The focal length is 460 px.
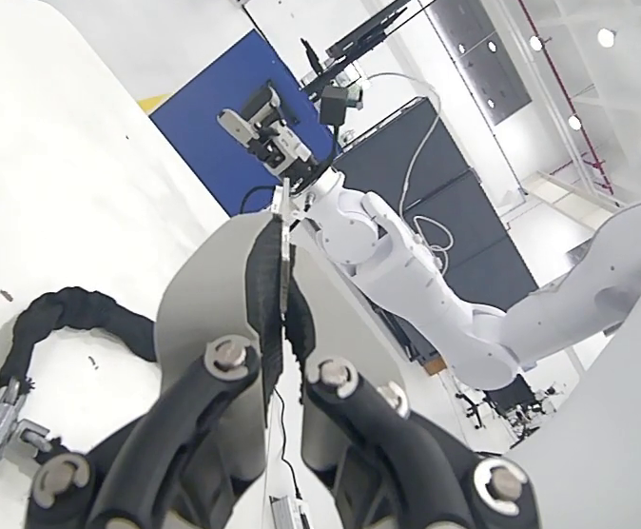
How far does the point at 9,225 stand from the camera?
34.3 cm

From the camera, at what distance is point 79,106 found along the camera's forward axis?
1.844ft

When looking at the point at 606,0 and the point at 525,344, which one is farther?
the point at 606,0

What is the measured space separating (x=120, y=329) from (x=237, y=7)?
6893 millimetres

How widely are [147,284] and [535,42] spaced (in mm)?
7150

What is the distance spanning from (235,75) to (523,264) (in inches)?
157.39

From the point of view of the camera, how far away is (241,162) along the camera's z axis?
4.000 ft

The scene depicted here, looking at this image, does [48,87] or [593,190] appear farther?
[593,190]

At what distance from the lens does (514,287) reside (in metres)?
4.623

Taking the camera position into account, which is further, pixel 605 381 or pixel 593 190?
pixel 593 190

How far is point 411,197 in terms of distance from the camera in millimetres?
4299

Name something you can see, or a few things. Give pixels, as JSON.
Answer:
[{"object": "key", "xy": [286, 249]}]

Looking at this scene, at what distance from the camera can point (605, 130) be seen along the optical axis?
6.212 m

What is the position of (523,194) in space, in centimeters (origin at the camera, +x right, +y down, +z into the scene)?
(296.1, -102.2, 681.4)

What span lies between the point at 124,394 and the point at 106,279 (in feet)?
0.391

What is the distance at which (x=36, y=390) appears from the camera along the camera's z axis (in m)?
0.286

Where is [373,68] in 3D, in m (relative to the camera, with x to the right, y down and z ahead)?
(0.715, -2.656, 6.135)

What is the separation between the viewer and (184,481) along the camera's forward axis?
0.077 m
